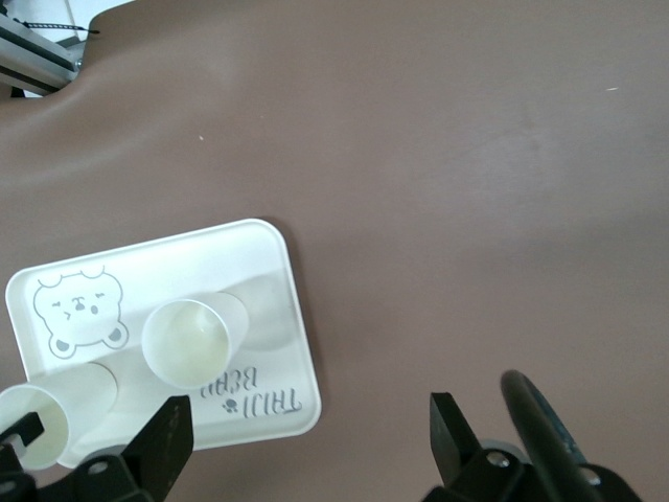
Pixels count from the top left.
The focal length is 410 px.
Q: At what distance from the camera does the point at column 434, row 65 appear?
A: 37.2 cm
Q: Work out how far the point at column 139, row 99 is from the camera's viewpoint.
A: 40.0 cm
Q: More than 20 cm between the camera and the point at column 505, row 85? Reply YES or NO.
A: YES
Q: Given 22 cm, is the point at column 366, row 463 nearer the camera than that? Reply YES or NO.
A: NO
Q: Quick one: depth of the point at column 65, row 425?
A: 36.2 cm
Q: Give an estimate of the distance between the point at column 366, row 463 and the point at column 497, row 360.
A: 17.0 cm
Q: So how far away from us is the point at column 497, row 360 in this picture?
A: 39.1 cm
